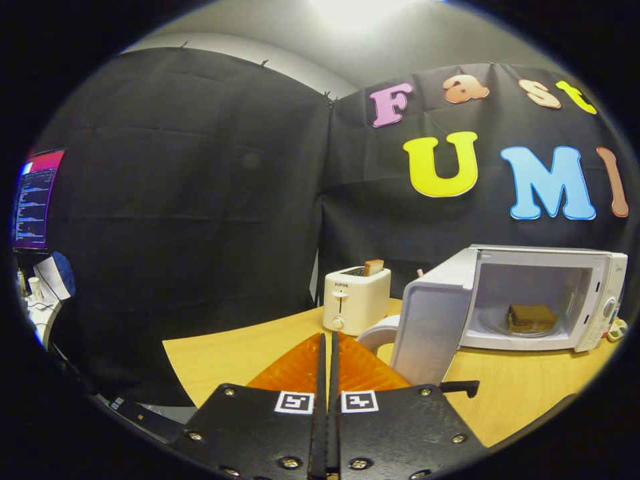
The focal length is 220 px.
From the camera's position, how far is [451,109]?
0.633 metres

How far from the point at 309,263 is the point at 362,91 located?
117.6 cm

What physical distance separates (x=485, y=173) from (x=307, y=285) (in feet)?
3.072

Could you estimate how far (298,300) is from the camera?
996 mm

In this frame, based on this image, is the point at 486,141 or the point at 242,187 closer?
the point at 486,141

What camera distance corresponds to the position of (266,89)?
837 millimetres

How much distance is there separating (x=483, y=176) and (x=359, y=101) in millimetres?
860

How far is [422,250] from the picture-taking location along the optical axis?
29.14 inches

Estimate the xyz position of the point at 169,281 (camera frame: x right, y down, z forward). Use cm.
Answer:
(-55.7, 16.4, 65.1)

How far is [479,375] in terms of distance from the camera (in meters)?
0.223

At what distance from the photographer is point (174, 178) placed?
64.9cm

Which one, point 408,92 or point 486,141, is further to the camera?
point 408,92

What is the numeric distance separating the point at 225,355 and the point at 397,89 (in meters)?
1.390

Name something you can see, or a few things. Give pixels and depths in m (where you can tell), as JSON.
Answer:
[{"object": "microwave", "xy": [549, 297]}, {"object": "lit monitor", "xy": [36, 200]}, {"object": "white toaster", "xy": [357, 299], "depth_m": 0.460}, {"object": "glass turntable", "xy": [499, 328]}, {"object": "food", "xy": [531, 316]}]

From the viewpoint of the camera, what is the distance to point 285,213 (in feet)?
3.110

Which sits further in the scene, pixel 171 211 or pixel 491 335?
pixel 171 211

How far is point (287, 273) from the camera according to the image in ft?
3.146

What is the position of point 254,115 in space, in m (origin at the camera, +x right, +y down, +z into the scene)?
(-0.310, -0.659, 0.823)
